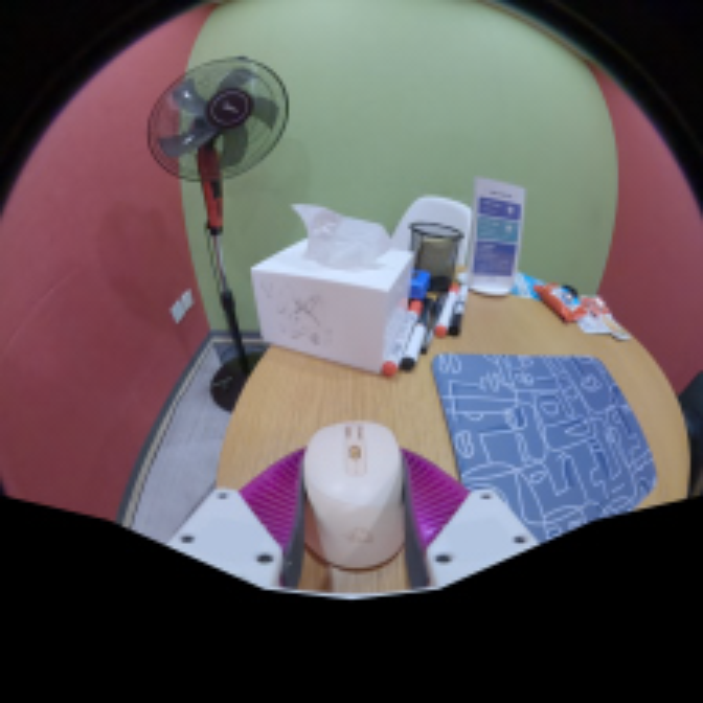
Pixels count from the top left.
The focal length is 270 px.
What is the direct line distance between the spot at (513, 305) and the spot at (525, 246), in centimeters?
101.8 centimeters
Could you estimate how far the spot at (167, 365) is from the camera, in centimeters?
107.4 centimeters
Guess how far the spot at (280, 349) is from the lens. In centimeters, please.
30.7 centimeters
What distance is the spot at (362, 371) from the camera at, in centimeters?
28.0 centimeters
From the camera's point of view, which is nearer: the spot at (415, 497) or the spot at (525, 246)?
the spot at (415, 497)
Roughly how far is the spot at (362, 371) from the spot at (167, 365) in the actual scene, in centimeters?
118.0 centimeters
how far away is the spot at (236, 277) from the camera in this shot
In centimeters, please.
125.8 centimeters
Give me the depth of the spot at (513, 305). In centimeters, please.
40.8 centimeters
